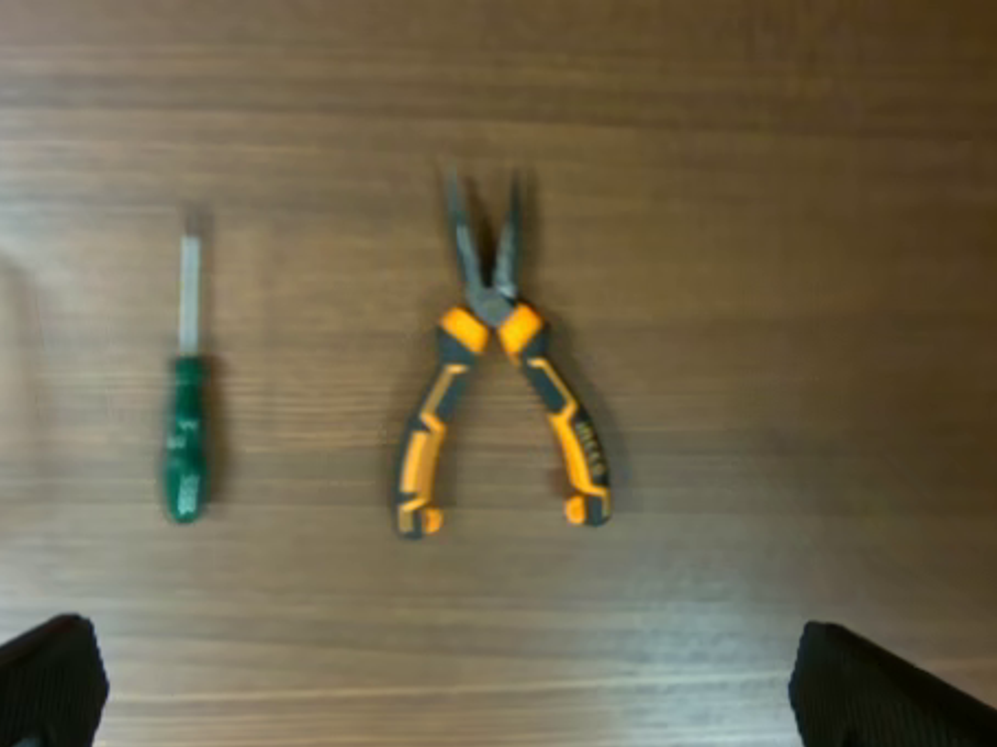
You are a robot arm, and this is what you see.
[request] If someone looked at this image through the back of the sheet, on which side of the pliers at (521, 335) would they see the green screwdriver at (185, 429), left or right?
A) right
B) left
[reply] A
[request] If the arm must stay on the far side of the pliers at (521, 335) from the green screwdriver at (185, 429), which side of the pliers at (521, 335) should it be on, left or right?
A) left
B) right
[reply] B
